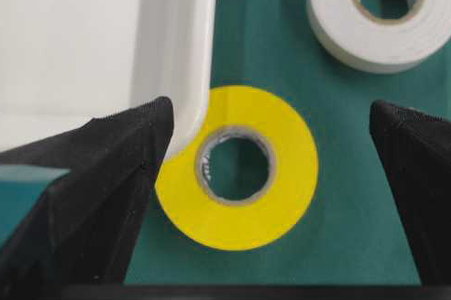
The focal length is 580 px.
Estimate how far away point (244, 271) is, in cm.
26.8
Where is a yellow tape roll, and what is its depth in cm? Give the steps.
Position in the image: (241, 111)
Edge pixels: (199, 242), (288, 104)
Span in pixels = sqrt((288 - 199)^2 + (242 - 104)^2) = 164 px
Physical span ≈ 7.3 cm
Distance from the camera = focal length * physical span / span in pixels = 580 * 7.3 / 164 = 25.8 cm
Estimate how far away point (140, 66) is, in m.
0.288
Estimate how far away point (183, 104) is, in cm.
24.5
